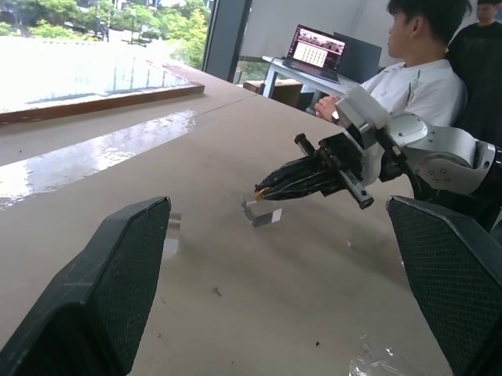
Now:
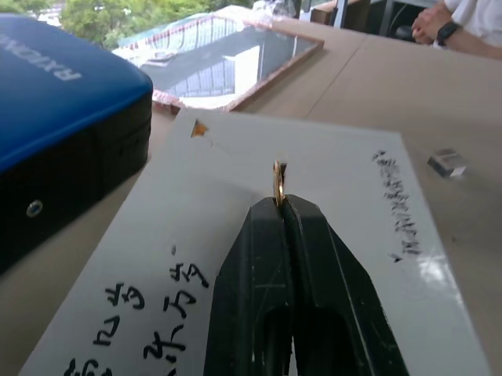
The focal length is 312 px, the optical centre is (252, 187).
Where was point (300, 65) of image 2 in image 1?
[165, 99]
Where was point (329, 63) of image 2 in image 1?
[199, 104]
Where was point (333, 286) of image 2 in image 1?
on the gripper
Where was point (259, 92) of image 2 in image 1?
[85, 105]
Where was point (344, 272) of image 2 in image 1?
on the gripper
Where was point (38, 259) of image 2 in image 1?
out of view
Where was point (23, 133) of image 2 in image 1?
out of view
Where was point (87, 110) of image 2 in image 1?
out of view
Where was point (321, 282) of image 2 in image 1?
on the gripper
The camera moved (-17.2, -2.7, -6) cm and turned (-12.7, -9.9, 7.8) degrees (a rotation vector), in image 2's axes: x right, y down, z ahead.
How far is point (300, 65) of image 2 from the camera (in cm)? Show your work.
Match in image 1: (165, 99)
Lens distortion: small
Corrected for the turn = (165, 99) rotated by (12.7, 9.9, -7.8) degrees = (200, 33)
Disparity in x = 200 - 300 = -100 px
Pixels from centre = 200 - 252 = -52 px
Depth = (focal length * move right - pixels from centre * move ahead) / disparity = (312 * (-17.2) - (-52) * (-6)) / (-100) = (-5366.4 - 312) / (-100) = -5678.4 / (-100) = 56.8 cm
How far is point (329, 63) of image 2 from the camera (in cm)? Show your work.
Match in image 1: (199, 104)
Lens distortion: small
Corrected for the turn = (199, 104) rotated by (12.7, 9.9, -7.8) degrees = (235, 31)
Disparity in x = 235 - 329 = -94 px
Pixels from centre = 235 - 252 = -17 px
Depth = (focal length * move right - pixels from centre * move ahead) / disparity = (312 * (-17.2) - (-17) * (-6)) / (-94) = (-5366.4 - 102) / (-94) = -5468.4 / (-94) = 58.2 cm
